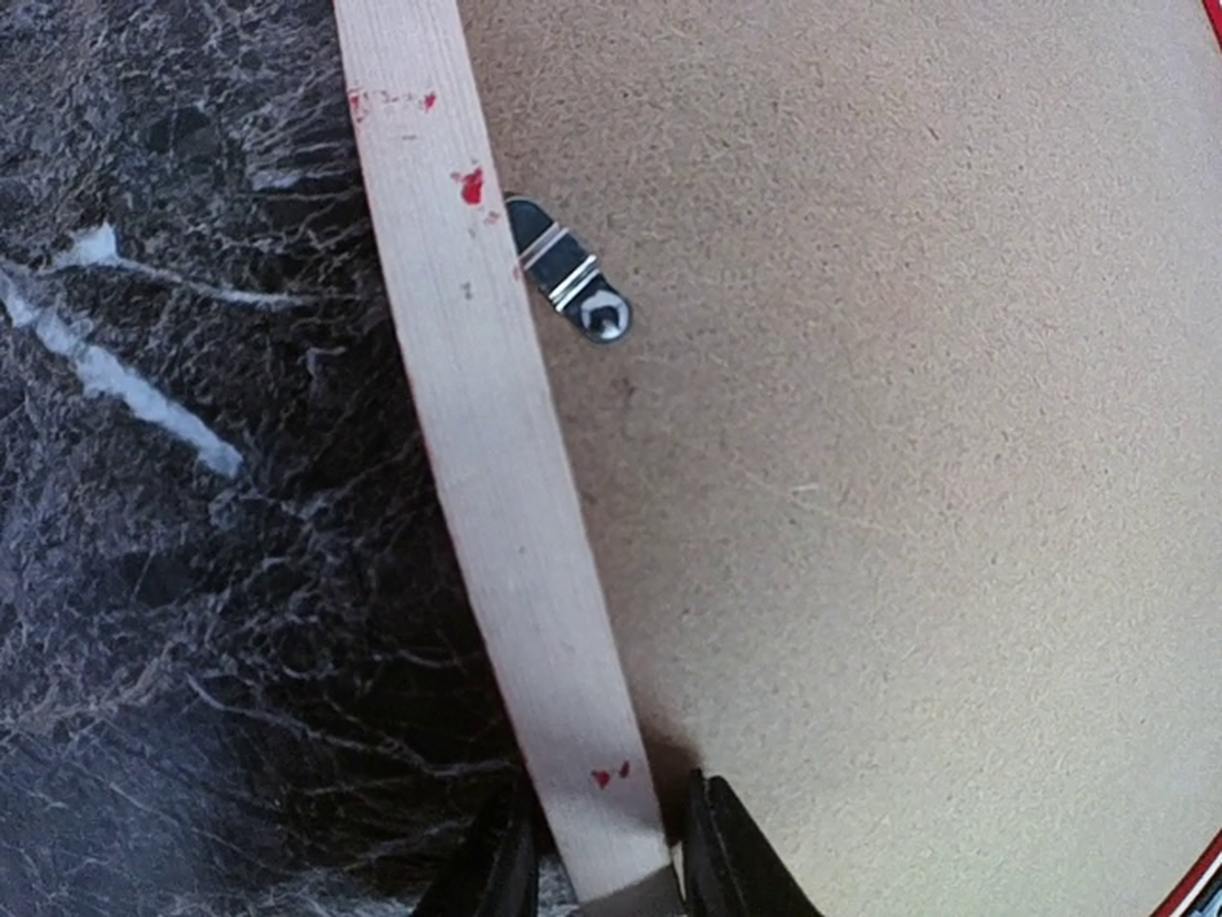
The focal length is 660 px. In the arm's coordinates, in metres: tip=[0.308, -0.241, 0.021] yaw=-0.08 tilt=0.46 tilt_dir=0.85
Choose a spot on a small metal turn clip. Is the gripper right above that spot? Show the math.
Small metal turn clip: pixel (558, 262)
Spot straight below the gripper: (610, 808)
Error right in the image: about -0.005 m
Error up in the image: about 0.082 m
Image right, in the arm's axes = (cos(yaw), sin(yaw)) = (cos(-0.08), sin(-0.08)) = (0.997, -0.080)
Image up, in the arm's axes = (-sin(yaw), cos(yaw)) = (0.080, 0.997)
Move = error right * image right + error up * image up = -0.005 * (0.997, -0.080) + 0.082 * (0.080, 0.997) = (0.002, 0.082) m
New position = tip + move = (0.308, -0.241) + (0.002, 0.082) = (0.310, -0.159) m
Length of the move = sqrt(0.002^2 + 0.082^2) = 0.082 m
Lined up (within 0.02 m)? 0.082 >= 0.02, so no
